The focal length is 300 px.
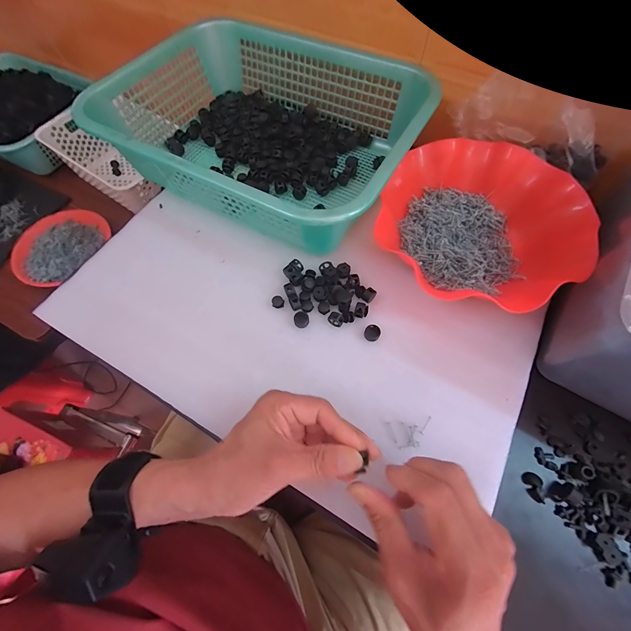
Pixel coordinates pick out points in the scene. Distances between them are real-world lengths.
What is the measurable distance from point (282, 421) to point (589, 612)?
28.3cm

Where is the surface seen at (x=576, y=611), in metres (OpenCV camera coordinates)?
(0.203, 0.231, 0.234)

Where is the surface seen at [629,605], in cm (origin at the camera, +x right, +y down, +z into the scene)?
(25.3, 23.4, 24.2)

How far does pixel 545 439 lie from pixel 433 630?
0.673 ft

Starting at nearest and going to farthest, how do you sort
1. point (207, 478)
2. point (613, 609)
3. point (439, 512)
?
point (439, 512) < point (207, 478) < point (613, 609)

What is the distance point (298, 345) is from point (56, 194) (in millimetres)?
785

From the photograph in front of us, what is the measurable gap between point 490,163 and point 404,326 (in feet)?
0.775

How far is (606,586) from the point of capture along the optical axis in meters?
0.247

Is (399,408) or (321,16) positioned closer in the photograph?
(399,408)

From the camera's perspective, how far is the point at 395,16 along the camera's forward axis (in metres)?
0.357

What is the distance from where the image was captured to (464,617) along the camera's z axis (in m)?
0.167

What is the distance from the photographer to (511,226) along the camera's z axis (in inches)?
14.83

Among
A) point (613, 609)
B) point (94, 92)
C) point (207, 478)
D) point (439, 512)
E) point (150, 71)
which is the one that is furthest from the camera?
point (150, 71)

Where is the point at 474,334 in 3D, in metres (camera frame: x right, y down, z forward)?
(0.174, 0.021, 0.326)

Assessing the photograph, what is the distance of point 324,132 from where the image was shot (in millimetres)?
456

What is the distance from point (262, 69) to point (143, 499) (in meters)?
0.595

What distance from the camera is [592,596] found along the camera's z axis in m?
0.240

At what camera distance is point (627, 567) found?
251mm

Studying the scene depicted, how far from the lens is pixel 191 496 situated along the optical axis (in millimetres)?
213

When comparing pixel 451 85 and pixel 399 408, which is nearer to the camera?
pixel 399 408

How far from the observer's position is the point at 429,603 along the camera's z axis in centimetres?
17.8

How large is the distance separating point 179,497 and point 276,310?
19.8cm
